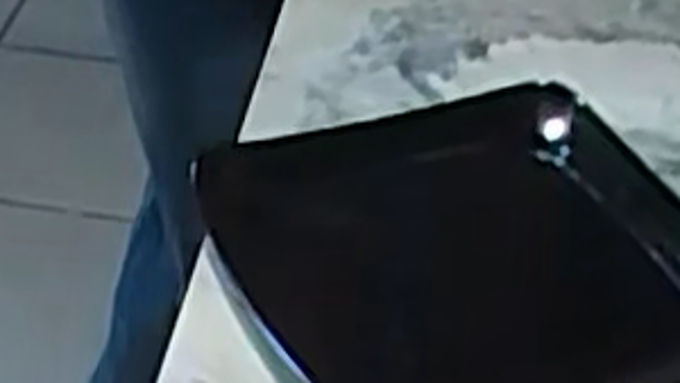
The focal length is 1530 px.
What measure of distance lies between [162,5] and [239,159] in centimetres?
64.4

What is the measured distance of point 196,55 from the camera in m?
1.404

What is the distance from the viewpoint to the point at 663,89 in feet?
2.858

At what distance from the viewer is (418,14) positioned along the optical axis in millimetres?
914

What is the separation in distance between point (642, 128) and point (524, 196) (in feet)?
0.390

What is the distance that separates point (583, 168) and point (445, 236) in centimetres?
8.0

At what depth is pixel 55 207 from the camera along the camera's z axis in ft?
7.170

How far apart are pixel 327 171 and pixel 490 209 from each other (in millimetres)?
82

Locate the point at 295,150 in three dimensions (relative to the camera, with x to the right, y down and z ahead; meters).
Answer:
(-0.022, -0.020, 0.752)

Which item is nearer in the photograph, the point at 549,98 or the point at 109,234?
the point at 549,98

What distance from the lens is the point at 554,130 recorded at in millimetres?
765

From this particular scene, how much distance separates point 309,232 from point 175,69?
708mm

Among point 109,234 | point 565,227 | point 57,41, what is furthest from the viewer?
point 57,41

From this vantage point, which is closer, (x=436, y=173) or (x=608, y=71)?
(x=436, y=173)

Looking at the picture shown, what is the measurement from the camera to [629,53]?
0.901m

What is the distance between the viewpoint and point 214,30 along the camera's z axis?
4.487 ft

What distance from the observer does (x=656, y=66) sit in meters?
0.891

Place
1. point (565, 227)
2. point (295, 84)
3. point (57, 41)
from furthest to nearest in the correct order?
point (57, 41)
point (295, 84)
point (565, 227)

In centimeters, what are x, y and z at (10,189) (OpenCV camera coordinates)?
(-47.3, -0.3, 219.4)

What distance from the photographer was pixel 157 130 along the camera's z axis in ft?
4.909

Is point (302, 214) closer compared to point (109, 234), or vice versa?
point (302, 214)

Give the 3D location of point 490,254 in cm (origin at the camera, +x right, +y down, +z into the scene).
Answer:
(7.2, 3.1, 73.7)

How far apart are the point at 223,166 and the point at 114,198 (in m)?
1.469
